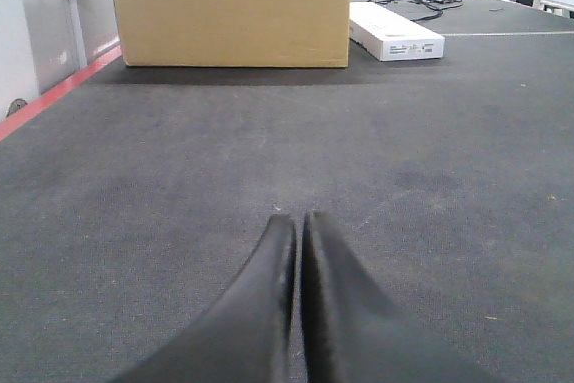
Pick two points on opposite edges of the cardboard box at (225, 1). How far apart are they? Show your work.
True span ≈ 44.5 cm
Edges: (114, 1), (348, 1)
Apparent span = 348 - 114 = 234 px
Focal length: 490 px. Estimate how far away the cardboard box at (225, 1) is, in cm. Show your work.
Depth = focal length · true span / apparent span = 490 · 44.5 / 234 = 93.2 cm
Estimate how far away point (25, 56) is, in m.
0.847
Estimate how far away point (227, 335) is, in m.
0.068
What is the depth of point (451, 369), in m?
0.061
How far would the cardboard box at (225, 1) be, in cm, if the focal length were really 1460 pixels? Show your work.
Depth = focal length · true span / apparent span = 1460 · 44.5 / 234 = 277.6 cm
